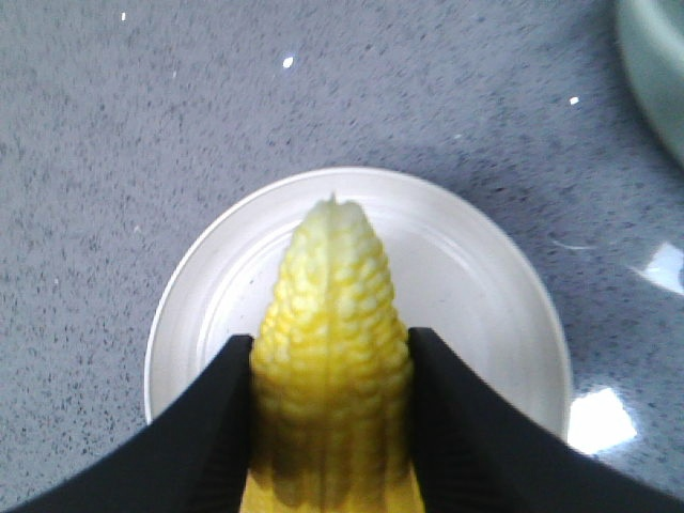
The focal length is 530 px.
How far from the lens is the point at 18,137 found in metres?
0.339

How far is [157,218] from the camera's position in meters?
0.303

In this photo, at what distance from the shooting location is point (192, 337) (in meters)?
0.272

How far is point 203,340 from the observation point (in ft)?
0.894

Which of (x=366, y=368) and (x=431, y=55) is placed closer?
(x=366, y=368)

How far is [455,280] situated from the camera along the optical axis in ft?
0.823

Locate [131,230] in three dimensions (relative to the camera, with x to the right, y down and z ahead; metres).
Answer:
(-0.113, -0.006, 0.305)

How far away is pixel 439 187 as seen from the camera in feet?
0.809

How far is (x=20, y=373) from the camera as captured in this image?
30.2cm

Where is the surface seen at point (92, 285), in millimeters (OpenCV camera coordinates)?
(-135, 26, 303)

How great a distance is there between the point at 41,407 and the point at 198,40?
234 millimetres

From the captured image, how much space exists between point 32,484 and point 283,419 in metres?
0.257

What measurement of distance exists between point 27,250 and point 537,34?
0.316m

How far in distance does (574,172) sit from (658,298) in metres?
0.069

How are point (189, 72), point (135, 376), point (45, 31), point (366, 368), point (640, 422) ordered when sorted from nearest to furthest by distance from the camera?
point (366, 368) → point (640, 422) → point (135, 376) → point (189, 72) → point (45, 31)

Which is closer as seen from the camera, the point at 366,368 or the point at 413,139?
the point at 366,368

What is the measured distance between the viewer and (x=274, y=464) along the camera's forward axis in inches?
4.21

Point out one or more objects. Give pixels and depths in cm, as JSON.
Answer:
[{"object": "cob", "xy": [332, 310], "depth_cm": 9.7}, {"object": "plate", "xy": [481, 278], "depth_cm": 24.4}]
